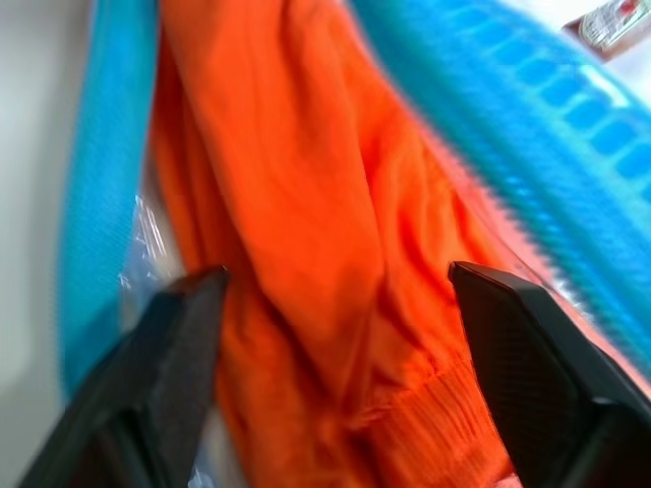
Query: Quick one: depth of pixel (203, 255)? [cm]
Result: It's 11.1 cm away.
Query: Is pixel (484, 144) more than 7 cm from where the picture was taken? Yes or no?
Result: Yes.
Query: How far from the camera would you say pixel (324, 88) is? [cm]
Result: About 11.4 cm.
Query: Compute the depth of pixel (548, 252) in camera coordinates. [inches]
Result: About 4.5 in from the camera.
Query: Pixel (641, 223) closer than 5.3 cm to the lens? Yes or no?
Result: No.
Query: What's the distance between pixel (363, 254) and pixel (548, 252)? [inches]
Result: Approximately 2.1 in.
